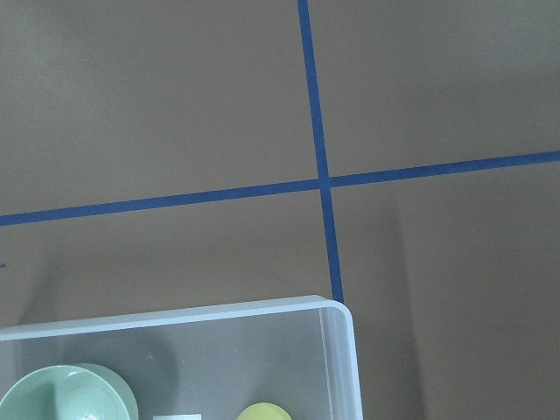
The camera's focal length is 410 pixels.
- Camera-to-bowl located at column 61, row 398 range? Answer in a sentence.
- The bowl located at column 61, row 398 sits 382 mm from the camera.
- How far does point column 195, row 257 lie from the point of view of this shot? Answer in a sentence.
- The picture puts point column 195, row 257 at a depth of 389 mm.
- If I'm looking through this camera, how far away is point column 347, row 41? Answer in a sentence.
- Along the camera's viewing axis, point column 347, row 41 is 399 mm out.
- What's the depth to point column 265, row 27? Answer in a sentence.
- Measured from the camera, point column 265, row 27 is 402 mm away.
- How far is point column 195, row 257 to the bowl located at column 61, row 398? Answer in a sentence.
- The distance from point column 195, row 257 to the bowl located at column 61, row 398 is 182 mm.
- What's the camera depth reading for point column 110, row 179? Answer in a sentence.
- Point column 110, row 179 lies at roughly 396 mm from the camera.
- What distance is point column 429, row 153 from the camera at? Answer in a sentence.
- Point column 429, row 153 is at a depth of 389 mm.
